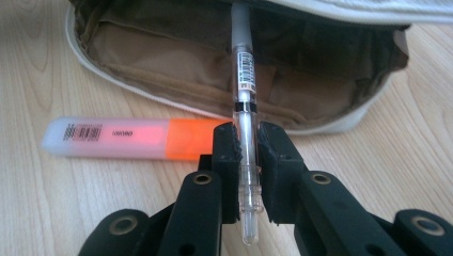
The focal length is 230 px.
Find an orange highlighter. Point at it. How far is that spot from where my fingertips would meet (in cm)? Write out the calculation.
Where the fingertips would meet: pixel (244, 141), depth ≈ 11.2 cm
Orange highlighter: pixel (133, 139), depth ≈ 13.3 cm
Ahead = object depth − fingertip depth = 13.3 − 11.2 = 2.1 cm
Right of the fingertips ≈ -6.2 cm
Down from the fingertips ≈ 0.0 cm
Total distance = √(ahead² + right² + down²) = √(2.1² + (-6.2)² + 0.0²) = 6.5 cm
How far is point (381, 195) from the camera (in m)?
0.126
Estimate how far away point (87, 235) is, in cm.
12.9
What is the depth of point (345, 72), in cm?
14.4
